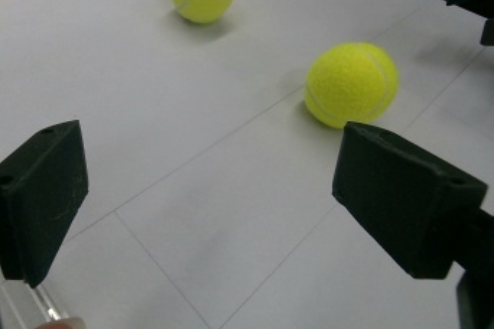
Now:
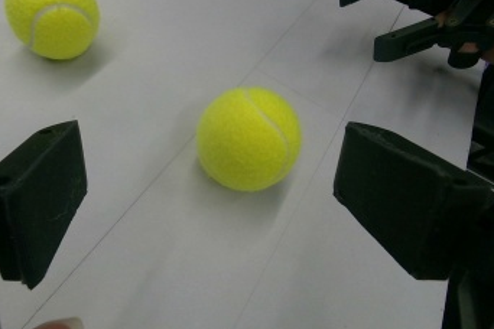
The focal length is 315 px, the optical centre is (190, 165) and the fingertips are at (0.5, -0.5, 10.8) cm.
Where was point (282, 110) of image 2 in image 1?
[386, 57]
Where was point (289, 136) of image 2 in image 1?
[389, 76]
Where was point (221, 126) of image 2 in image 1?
[333, 63]
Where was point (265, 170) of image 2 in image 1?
[364, 101]
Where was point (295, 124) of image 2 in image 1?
[395, 71]
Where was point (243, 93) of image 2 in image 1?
[354, 43]
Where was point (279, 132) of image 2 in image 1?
[381, 71]
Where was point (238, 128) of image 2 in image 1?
[347, 64]
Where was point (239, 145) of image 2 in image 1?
[346, 76]
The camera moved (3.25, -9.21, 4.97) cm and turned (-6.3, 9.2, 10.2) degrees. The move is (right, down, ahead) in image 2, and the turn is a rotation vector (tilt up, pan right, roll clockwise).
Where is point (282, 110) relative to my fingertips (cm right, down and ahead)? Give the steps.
In image 1: (386, 57)
Lens distortion: small
Corrected for the turn = (386, 57) rotated by (6.3, -9.2, -10.2) degrees = (306, -1)
Parallax in y = -1 - 110 = -111 px
Pixels from centre = -1 - 165 = -166 px
Depth = (focal length * move down - pixels from centre * move ahead) / parallax = (315 * (-9.21) - (-166) * 4.97) / (-111) = (-2901.15 - (-825.02)) / (-111) = -2076.13 / (-111) = 18.7 cm
Right of the camera = (x - centre x) * depth / focal length = (282 - 190) * 18.7 / 315 = 5.5 cm
Down from the camera = (y - centre y) * depth / focal length = (110 - 165) * 18.7 / 315 = -3.3 cm
From the fingertips = (right, down, depth) - fingertips = (5.5, -3.3, 18.7) - (0.5, -0.5, 10.8) = (5.0, -2.8, 7.9) cm
Between the fingers? no
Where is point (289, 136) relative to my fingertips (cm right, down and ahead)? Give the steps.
In image 1: (389, 76)
Lens distortion: small
Corrected for the turn = (389, 76) rotated by (6.3, -9.2, -10.2) degrees = (310, 17)
Parallax in y = 17 - 136 = -119 px
Pixels from centre = 17 - 165 = -148 px
Depth = (focal length * move down - pixels from centre * move ahead) / parallax = (315 * (-9.21) - (-148) * 4.97) / (-119) = (-2901.15 - (-735.56)) / (-119) = -2165.59 / (-119) = 18.2 cm
Right of the camera = (x - centre x) * depth / focal length = (289 - 190) * 18.2 / 315 = 5.7 cm
Down from the camera = (y - centre y) * depth / focal length = (136 - 165) * 18.2 / 315 = -1.7 cm
From the fingertips = (right, down, depth) - fingertips = (5.7, -1.7, 18.2) - (0.5, -0.5, 10.8) = (5.2, -1.2, 7.4) cm
Between the fingers? no
